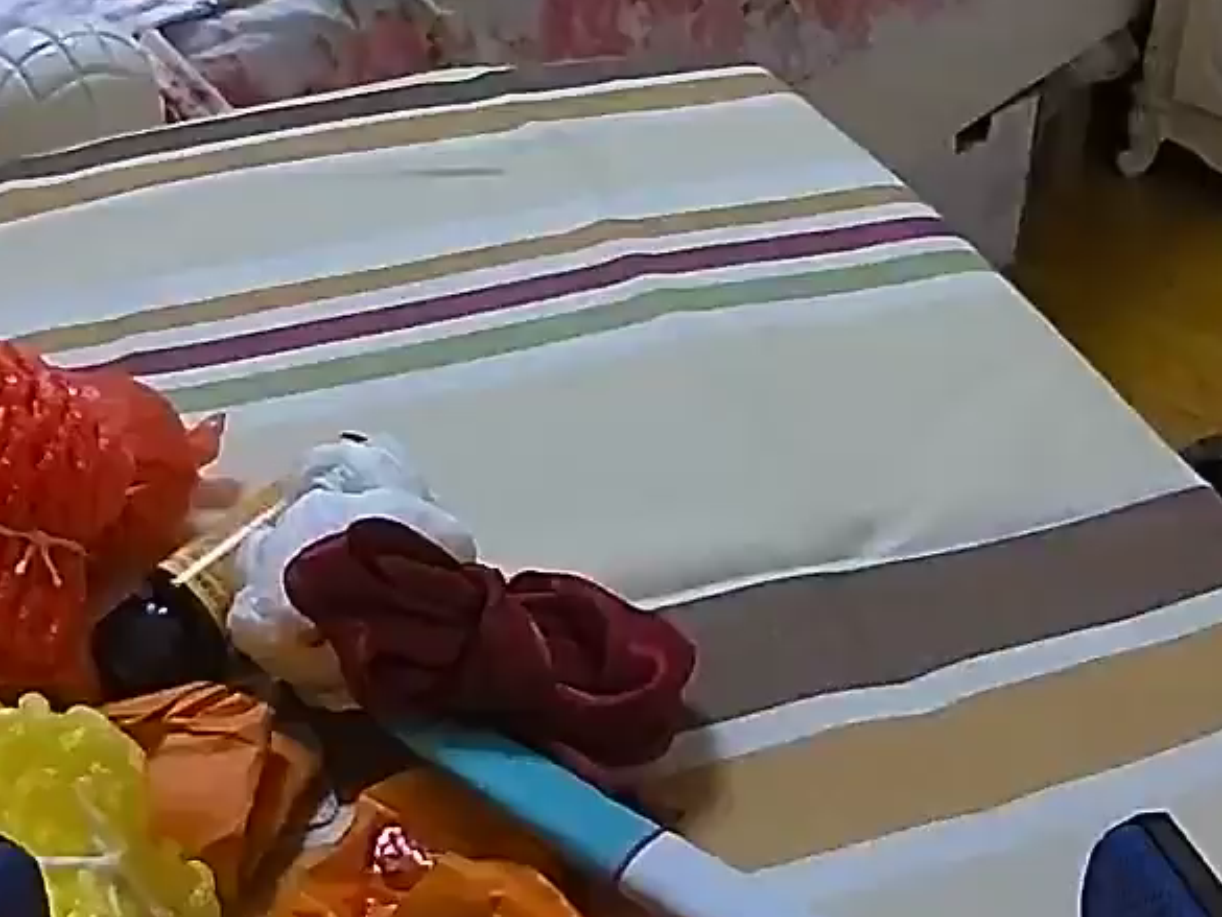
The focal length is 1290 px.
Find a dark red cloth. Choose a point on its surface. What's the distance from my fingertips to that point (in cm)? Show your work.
Where the fingertips would meet: at (557, 822), depth ~ 13.1 cm
Dark red cloth: at (560, 665), depth ~ 21.2 cm
Forward = object depth - fingertip depth = 21.2 - 13.1 = 8.1 cm
Right of the fingertips ~ 0.0 cm
Down from the fingertips ~ -0.5 cm
Distance = sqrt(forward**2 + right**2 + down**2) = sqrt(8.1**2 + 0.0**2 + (-0.5)**2) = 8.1 cm
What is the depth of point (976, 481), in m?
0.272
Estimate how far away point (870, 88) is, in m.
1.132
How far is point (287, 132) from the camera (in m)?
0.423
